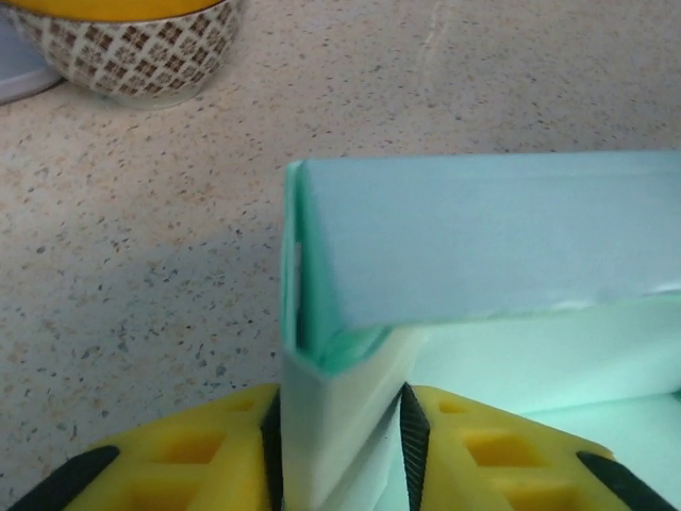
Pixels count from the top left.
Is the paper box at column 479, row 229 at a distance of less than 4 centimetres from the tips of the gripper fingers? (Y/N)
N

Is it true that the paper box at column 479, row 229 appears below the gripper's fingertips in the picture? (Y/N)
N

